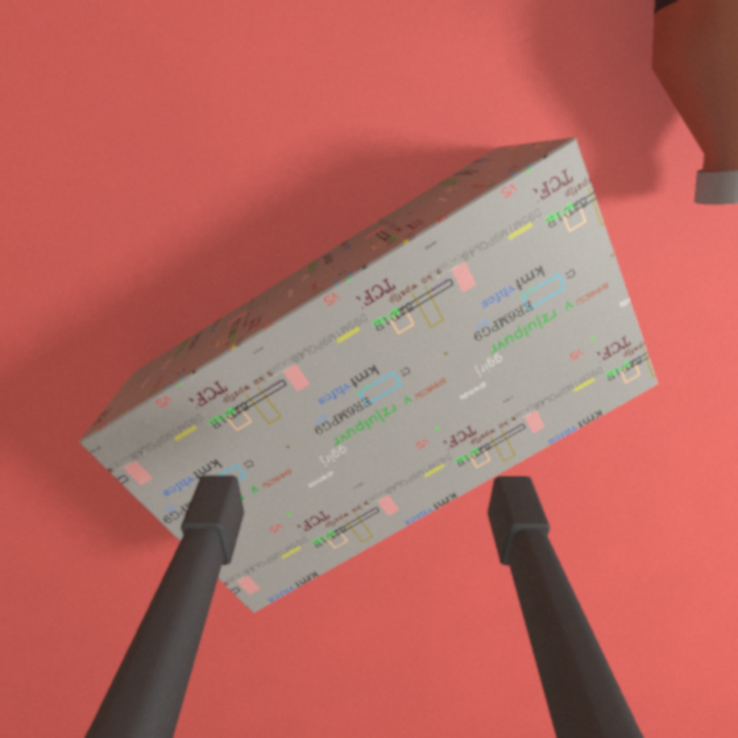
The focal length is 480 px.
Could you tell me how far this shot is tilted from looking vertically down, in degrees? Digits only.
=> 24
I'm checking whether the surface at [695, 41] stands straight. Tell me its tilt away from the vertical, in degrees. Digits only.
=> 16
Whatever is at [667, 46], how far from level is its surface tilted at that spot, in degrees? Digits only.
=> 85
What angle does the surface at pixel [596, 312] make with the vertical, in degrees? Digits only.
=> 90
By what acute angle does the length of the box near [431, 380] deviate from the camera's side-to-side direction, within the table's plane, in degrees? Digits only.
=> 30
